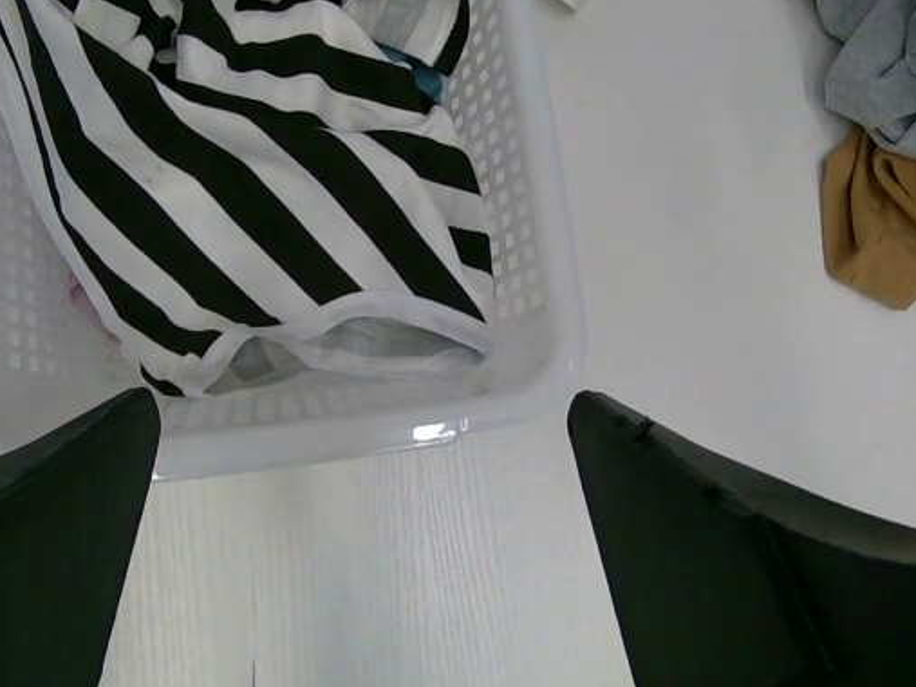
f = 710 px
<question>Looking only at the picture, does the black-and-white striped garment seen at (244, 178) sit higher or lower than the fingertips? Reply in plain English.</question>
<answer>The black-and-white striped garment seen at (244, 178) is higher in the picture.</answer>
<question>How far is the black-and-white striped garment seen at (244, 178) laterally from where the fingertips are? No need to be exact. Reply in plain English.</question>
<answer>The lateral offset of the black-and-white striped garment seen at (244, 178) from the gripper fingertips is 5 cm to the left.</answer>
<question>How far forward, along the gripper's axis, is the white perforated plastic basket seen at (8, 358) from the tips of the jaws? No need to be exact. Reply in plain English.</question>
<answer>Only counting the approach direction, the white perforated plastic basket seen at (8, 358) is forward of the fingertip plane by 10 cm.</answer>
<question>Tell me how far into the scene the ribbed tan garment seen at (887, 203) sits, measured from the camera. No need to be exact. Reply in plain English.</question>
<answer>The ribbed tan garment seen at (887, 203) appears at a camera distance of 44 cm.</answer>
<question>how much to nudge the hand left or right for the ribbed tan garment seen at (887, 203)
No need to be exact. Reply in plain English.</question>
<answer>The side-to-side move that centers the gripper on the ribbed tan garment seen at (887, 203) is 32 cm to the right.</answer>
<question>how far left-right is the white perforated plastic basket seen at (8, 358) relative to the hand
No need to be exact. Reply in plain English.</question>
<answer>The lateral move that lines the hand up with the white perforated plastic basket seen at (8, 358) is 16 cm to the left.</answer>
